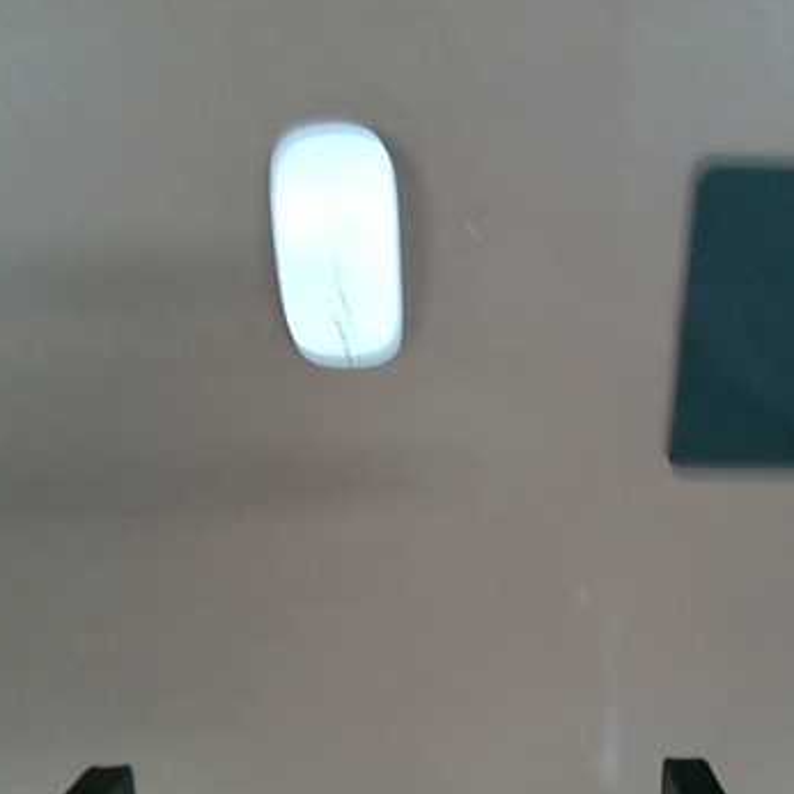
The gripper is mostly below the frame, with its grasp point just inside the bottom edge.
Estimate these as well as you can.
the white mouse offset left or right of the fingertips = left by 2.0 in
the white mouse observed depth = 16.6 in
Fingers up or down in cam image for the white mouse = up
